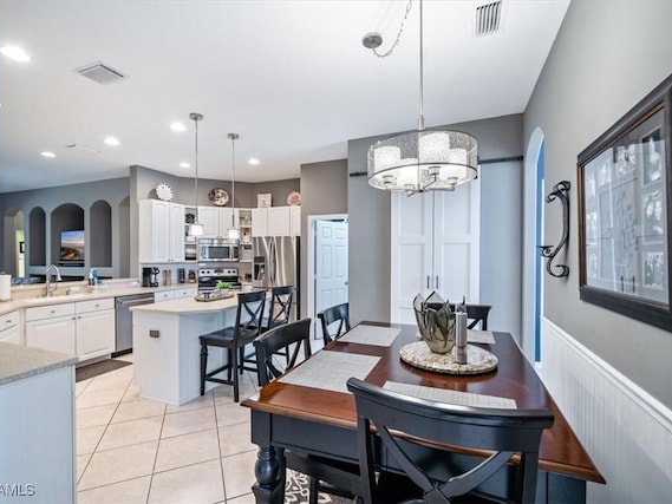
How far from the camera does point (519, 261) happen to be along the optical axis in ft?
11.7

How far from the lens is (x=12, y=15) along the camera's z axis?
196cm

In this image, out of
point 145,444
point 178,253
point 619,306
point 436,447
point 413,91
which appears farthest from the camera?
point 178,253

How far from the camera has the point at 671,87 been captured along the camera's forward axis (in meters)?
1.04

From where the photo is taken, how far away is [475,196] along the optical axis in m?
3.57

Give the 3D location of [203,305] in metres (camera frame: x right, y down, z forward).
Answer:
(-1.32, 0.53, 3.31)

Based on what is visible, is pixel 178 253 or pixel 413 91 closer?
pixel 413 91

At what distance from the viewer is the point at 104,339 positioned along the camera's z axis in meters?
4.36

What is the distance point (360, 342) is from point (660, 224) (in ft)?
4.86

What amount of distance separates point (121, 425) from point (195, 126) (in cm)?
303

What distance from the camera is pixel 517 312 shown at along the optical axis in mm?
3570

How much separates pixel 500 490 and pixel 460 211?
9.83 ft

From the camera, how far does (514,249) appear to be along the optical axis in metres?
3.58

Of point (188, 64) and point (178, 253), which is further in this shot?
point (178, 253)

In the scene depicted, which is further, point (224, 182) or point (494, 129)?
point (224, 182)

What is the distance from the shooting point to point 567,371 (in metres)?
2.05

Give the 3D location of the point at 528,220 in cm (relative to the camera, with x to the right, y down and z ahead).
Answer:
(196, -33, 345)

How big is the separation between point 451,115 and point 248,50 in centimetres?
222

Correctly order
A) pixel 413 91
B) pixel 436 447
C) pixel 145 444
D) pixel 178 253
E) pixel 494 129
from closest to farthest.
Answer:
pixel 436 447 → pixel 145 444 → pixel 413 91 → pixel 494 129 → pixel 178 253

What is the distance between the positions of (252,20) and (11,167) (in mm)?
5813

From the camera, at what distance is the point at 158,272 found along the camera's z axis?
5584mm

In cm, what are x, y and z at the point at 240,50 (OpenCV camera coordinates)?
(-68, -143, 235)

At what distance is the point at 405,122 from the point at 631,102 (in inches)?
101
